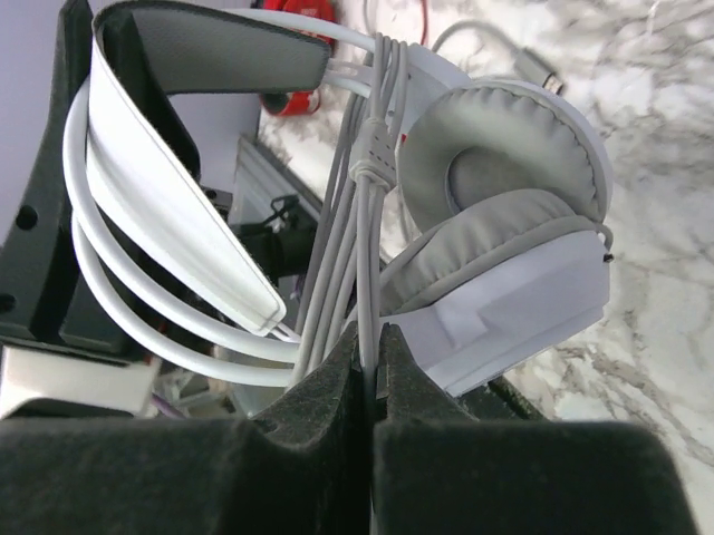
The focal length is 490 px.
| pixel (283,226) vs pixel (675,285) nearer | Pixel (675,285) |
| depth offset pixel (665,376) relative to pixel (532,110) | 145 millimeters |
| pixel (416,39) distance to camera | 470 millimeters |
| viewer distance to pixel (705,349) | 295 millimeters |
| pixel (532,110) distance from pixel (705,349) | 231 millimeters |
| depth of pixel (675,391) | 315 millimeters |
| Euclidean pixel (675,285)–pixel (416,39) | 326 millimeters |
